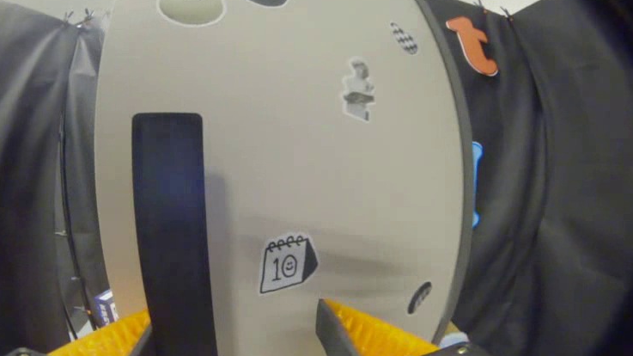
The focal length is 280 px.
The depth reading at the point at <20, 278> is 0.449 meters.
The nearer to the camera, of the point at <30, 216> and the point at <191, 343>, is the point at <191, 343>.
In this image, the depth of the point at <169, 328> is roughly 0.095 meters.
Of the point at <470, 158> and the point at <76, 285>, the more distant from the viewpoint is the point at <76, 285>.
